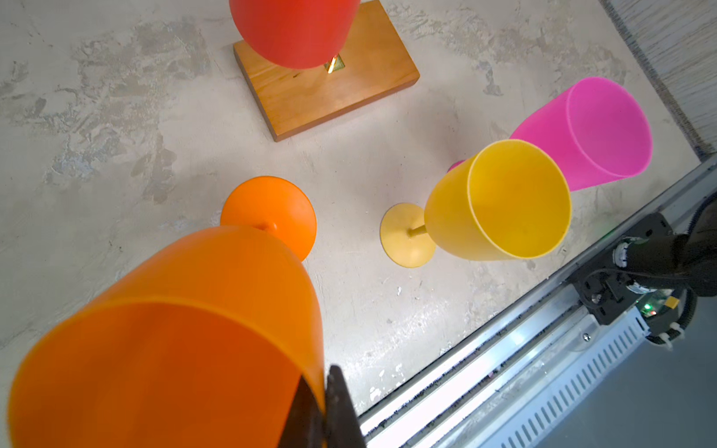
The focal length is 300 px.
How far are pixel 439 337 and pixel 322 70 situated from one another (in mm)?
333

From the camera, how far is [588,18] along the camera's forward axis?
1.861 ft

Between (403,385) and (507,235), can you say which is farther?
(403,385)

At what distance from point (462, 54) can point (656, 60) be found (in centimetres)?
41.0

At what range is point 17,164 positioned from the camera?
0.843ft

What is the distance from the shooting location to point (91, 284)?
0.262 m

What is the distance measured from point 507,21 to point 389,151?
316 millimetres

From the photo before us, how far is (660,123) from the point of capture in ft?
1.861

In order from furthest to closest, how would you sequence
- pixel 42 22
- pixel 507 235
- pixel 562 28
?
pixel 562 28
pixel 42 22
pixel 507 235

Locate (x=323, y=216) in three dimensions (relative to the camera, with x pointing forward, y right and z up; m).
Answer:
(0.348, -0.044, 0.008)

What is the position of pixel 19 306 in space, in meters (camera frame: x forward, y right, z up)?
(0.241, -0.317, -0.073)

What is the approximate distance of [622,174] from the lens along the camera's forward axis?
26.8 cm

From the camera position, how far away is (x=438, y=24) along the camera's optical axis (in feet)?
1.508

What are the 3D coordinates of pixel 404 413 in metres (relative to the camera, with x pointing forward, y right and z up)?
(0.343, 0.048, -0.194)

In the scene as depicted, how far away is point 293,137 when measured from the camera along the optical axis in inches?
13.95

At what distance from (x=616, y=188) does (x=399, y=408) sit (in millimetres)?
452

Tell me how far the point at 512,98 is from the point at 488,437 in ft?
1.397

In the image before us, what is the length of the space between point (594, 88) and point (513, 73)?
233 millimetres

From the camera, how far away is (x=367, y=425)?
326mm

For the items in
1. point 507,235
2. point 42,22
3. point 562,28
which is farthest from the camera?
point 562,28

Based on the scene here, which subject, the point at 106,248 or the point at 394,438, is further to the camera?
the point at 394,438

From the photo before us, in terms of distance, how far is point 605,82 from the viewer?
278mm

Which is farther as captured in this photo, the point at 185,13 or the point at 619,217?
the point at 619,217
